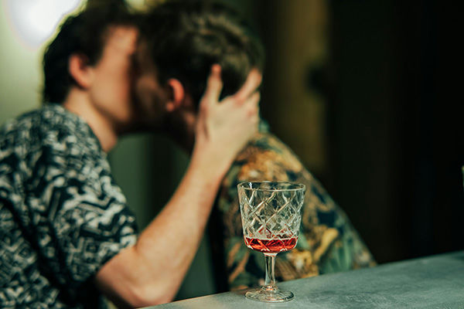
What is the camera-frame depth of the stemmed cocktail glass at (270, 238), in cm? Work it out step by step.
Opposite edges: (271, 181), (271, 302)
Actual span across the view ≈ 16.3 cm
Span in pixels = 302 - 181 = 121 px
Focal length ≈ 490 px
Distance = focal length × actual span / span in pixels = 490 × 16.3 / 121 = 66.0 cm
